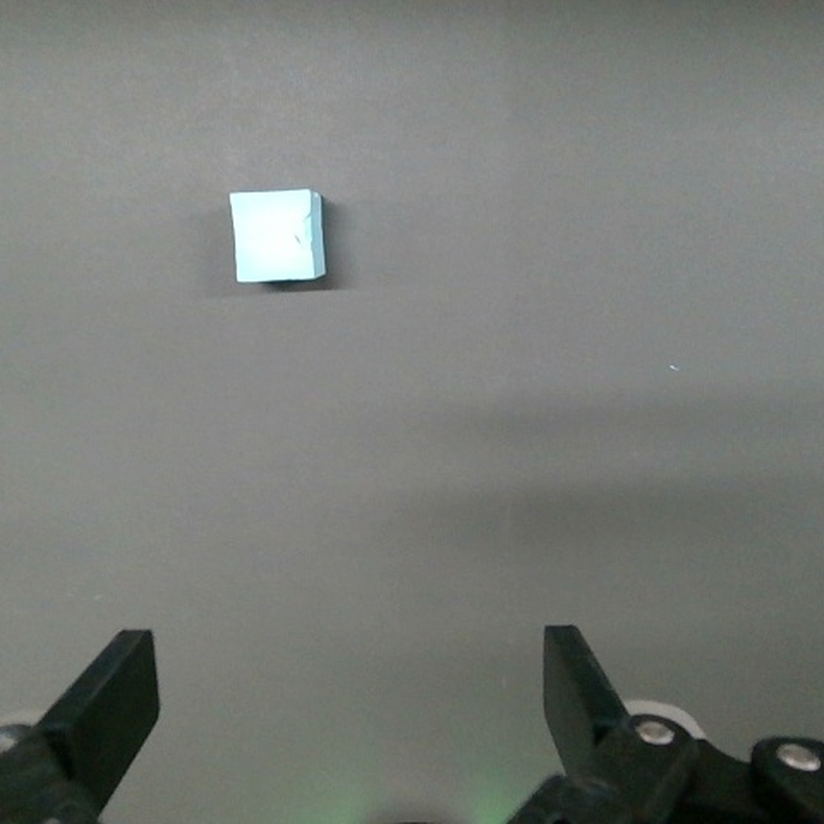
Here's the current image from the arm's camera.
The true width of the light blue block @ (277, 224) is 6 cm.
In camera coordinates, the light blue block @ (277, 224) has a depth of 47 cm.
